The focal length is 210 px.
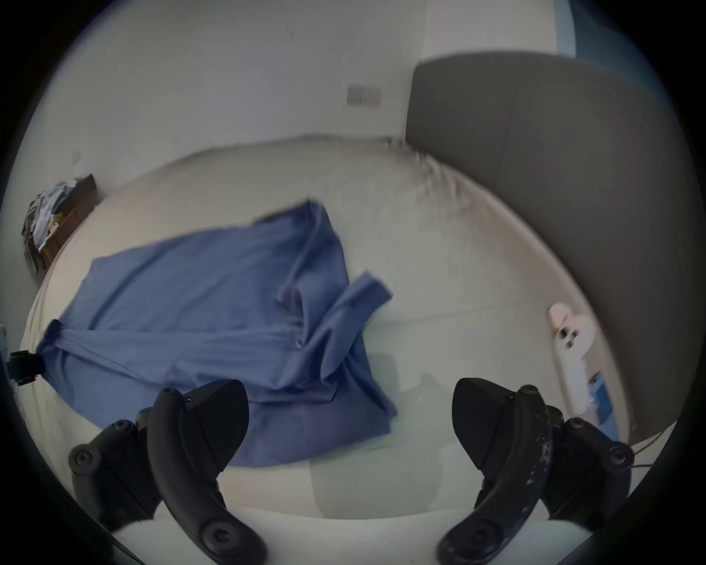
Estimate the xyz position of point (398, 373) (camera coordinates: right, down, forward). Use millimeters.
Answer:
(42, 84, 182)

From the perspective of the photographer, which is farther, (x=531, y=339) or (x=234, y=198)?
(x=234, y=198)

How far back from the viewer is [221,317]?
0.198 metres

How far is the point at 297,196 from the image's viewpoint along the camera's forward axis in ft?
1.319

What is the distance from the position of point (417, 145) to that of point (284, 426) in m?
1.115

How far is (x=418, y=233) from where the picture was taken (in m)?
0.335

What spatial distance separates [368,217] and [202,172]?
659mm

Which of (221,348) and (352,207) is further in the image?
(352,207)

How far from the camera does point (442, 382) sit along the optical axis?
17.5 centimetres

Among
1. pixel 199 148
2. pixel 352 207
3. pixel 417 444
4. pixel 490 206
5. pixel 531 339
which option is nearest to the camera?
pixel 417 444

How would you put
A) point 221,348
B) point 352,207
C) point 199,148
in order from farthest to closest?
point 199,148, point 352,207, point 221,348

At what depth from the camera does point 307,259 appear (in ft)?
0.796

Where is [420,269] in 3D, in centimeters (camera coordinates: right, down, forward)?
(9.2, -1.9, 27.7)

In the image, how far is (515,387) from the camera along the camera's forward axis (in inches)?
6.57

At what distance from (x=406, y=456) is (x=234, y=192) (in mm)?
565

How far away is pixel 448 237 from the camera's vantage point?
0.335 metres

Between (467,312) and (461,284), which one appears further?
(461,284)

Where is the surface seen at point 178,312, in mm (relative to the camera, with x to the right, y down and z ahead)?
(-217, 36, 199)

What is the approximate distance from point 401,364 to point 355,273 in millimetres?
125

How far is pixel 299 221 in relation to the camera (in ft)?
0.959

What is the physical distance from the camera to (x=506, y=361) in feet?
0.618

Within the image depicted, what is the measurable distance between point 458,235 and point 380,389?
306 millimetres

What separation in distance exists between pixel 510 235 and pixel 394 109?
0.974 meters
